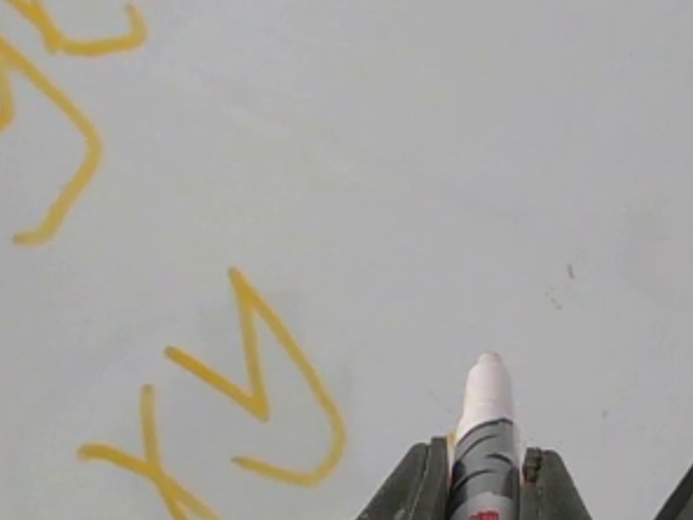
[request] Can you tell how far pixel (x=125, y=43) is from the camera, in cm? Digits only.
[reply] 30.0
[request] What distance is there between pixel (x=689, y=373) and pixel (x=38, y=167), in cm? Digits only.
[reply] 20.0
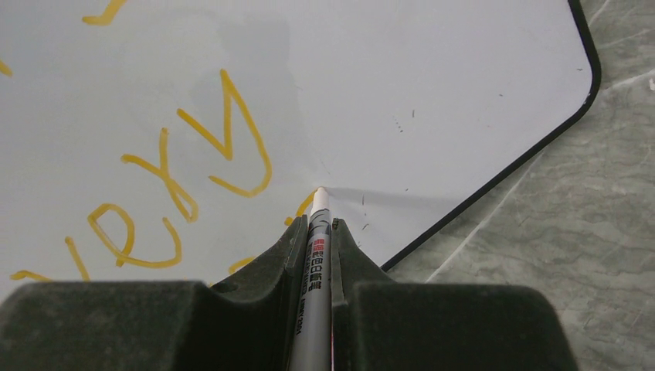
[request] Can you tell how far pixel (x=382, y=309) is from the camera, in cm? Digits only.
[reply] 3.3
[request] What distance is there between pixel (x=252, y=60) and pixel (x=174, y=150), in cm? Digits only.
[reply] 5.7
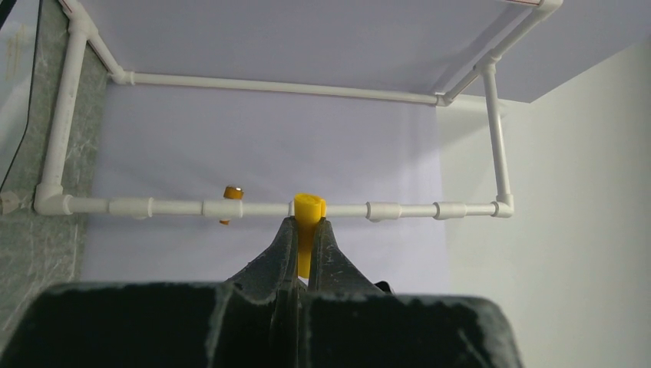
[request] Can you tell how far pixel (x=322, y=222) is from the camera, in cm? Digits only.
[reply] 13.0
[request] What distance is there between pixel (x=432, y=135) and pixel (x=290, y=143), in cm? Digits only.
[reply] 42.2
